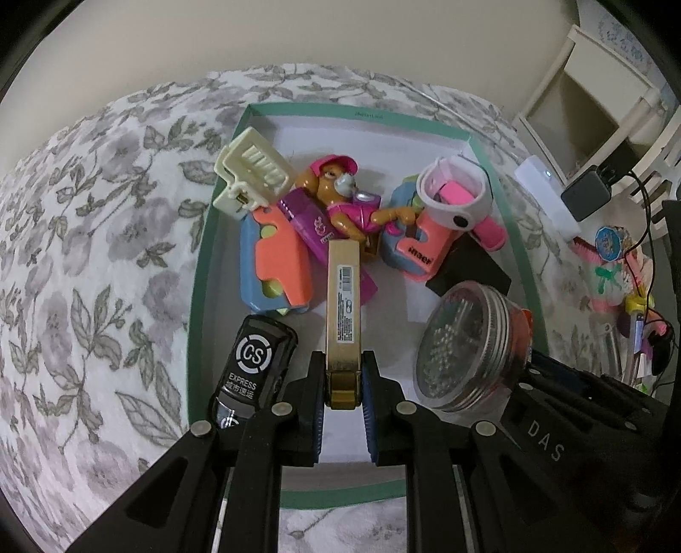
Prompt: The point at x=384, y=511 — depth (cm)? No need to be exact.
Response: Around 12 centimeters.

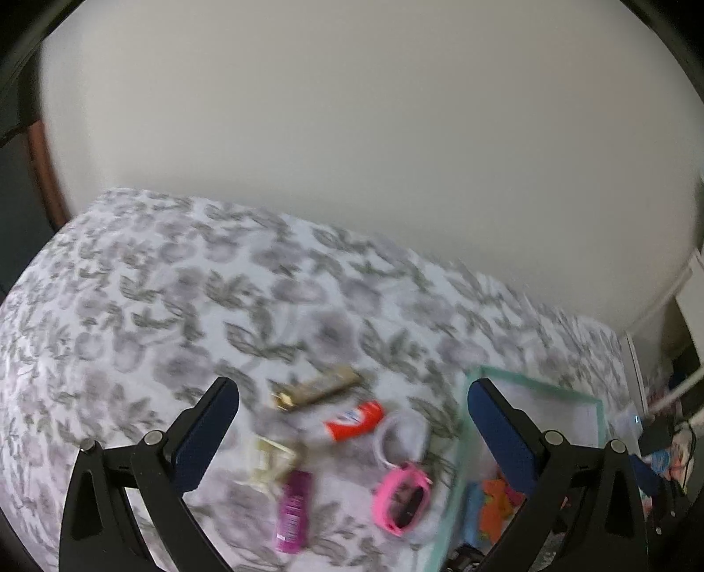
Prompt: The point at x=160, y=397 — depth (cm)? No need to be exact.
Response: Around 21 centimeters.

